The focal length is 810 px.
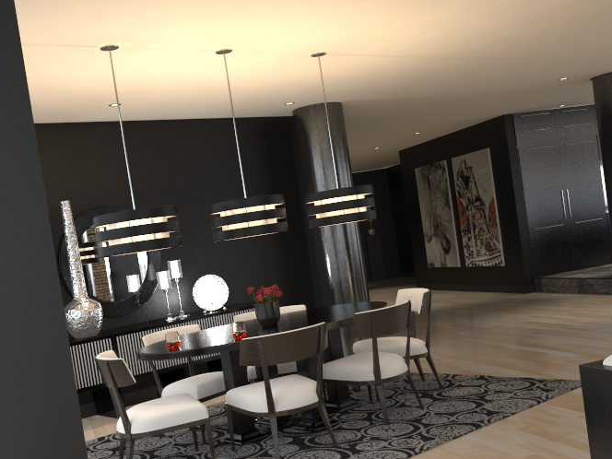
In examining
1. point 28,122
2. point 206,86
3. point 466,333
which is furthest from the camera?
point 466,333

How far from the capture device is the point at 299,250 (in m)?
9.22

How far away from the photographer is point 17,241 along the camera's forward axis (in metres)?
1.88

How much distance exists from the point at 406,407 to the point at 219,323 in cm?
241

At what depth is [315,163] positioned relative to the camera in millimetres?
8800

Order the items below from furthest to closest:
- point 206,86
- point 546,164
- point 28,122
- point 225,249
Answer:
point 546,164 > point 225,249 > point 206,86 > point 28,122

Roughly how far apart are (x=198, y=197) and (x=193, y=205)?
11cm

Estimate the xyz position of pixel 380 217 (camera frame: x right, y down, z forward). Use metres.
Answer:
(1.83, -0.27, 20.39)

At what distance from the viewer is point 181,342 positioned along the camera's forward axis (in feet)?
18.0

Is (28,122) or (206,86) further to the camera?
(206,86)

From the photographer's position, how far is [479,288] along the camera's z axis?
13825 mm

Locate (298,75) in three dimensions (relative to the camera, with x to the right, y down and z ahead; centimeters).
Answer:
(-7, -132, 709)

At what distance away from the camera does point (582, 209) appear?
1290 cm

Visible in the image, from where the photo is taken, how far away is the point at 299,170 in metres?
9.34

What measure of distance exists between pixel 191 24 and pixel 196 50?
25.9 inches

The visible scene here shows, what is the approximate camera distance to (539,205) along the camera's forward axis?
12670 millimetres

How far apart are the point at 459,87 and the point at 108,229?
211 inches

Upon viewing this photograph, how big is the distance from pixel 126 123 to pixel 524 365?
4.34m

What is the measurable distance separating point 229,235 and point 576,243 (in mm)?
8670

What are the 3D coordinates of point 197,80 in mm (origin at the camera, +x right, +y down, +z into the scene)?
(-882, -1203, 6655)

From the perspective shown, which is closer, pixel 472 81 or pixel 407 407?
pixel 407 407

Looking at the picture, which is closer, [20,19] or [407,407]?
[20,19]

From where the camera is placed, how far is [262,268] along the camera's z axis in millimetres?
8860
